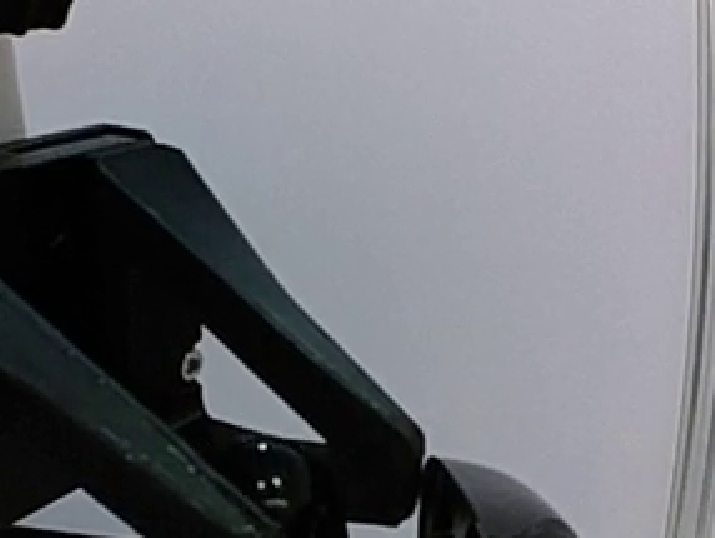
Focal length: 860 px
- What's the distance to the spot at pixel (608, 466) from the camera position (inches)? Roughly is fine.
= 26
- How far away does the spot at pixel (143, 521) sit from the point where this was shot (inches)? Roughly is fine.
= 4
- depth from camera for the spot at pixel (616, 246)
Answer in inches. Roughly is fine.
= 26
